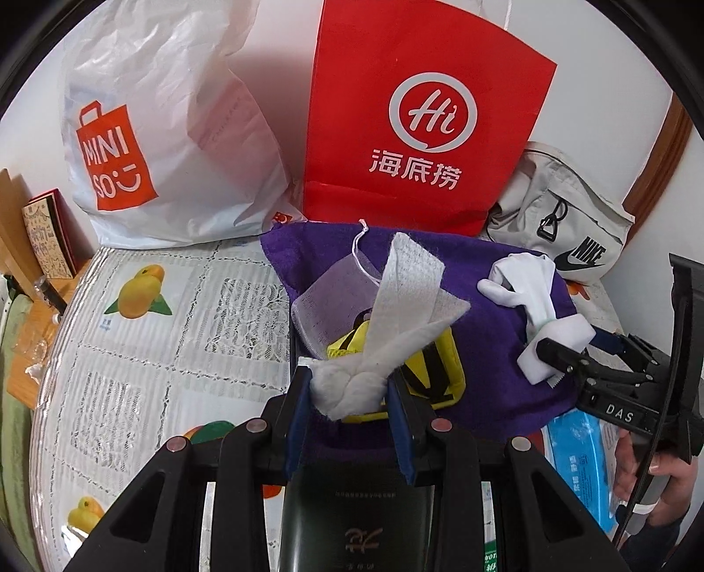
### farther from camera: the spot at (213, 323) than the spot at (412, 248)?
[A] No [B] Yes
[B] Yes

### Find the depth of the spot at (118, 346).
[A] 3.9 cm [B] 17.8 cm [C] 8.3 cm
[B] 17.8 cm

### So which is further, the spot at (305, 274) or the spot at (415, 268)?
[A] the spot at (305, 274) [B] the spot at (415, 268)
[A] the spot at (305, 274)

